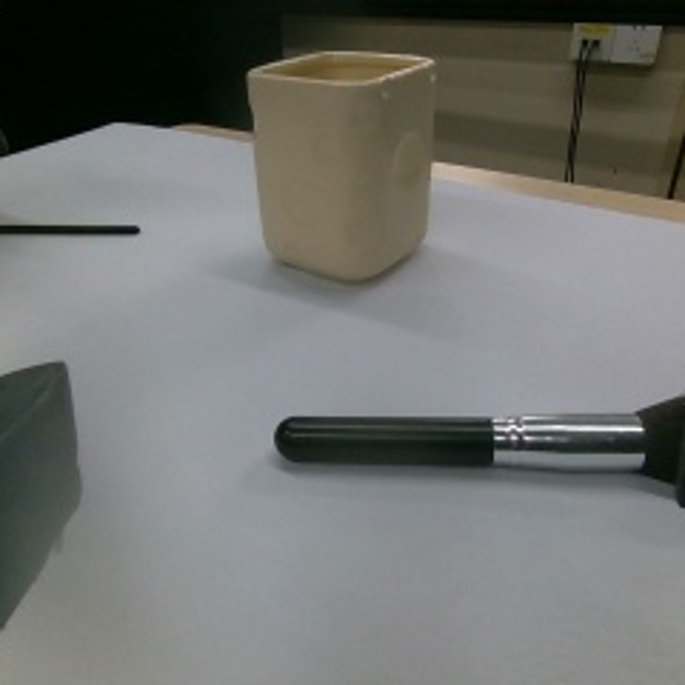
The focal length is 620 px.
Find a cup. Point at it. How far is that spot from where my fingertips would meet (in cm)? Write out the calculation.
Where the fingertips would meet: pixel (367, 388), depth ≈ 11.2 cm
Cup: pixel (343, 104), depth ≈ 29.1 cm
Forward = object depth - fingertip depth = 29.1 - 11.2 = 17.9 cm
Right of the fingertips ≈ 0.3 cm
Down from the fingertips ≈ -12.1 cm
Total distance = √(forward² + right² + down²) = √(17.9² + 0.3² + (-12.1)²) = 21.6 cm
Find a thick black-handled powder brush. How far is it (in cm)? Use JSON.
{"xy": [418, 440], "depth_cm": 22.2}
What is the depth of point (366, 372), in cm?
28.0
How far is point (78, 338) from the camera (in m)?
0.32
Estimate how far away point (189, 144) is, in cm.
61.1
